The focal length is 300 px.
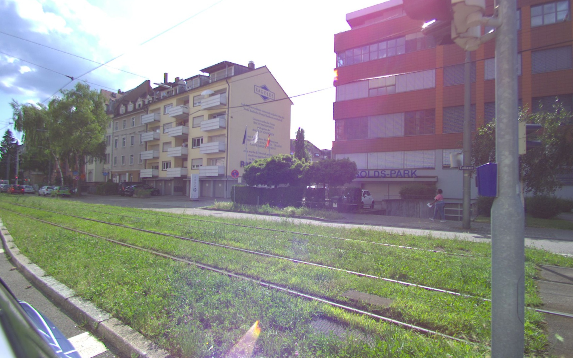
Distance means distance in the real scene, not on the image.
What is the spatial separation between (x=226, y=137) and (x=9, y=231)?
29.1 meters

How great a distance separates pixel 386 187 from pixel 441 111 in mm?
9876

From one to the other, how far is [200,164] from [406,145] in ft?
83.5

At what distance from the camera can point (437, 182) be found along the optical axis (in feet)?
101

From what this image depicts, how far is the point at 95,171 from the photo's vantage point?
190ft

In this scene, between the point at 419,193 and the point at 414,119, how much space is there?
9.36 metres

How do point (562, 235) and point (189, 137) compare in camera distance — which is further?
point (189, 137)

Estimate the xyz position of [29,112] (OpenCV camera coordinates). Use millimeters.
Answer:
(-35379, -8958, 41769)

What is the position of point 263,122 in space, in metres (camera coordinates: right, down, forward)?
(-2.57, -7.39, 40.98)

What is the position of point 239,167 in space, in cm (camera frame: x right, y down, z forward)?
(-535, -126, 3730)

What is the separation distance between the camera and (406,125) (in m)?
32.8

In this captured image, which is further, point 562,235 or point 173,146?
point 173,146

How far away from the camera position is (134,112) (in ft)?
172

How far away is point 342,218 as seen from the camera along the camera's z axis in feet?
54.2

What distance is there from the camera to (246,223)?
11868 mm

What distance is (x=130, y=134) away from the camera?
172 feet

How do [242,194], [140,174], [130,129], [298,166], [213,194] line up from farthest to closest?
[130,129], [140,174], [213,194], [242,194], [298,166]

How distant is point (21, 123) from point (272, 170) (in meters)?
41.2

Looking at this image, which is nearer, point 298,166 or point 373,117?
point 298,166

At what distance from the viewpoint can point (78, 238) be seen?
7.20 meters

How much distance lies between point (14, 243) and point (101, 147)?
40744mm

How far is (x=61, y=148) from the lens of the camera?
4252 centimetres

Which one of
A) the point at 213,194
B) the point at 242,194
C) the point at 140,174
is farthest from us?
the point at 140,174
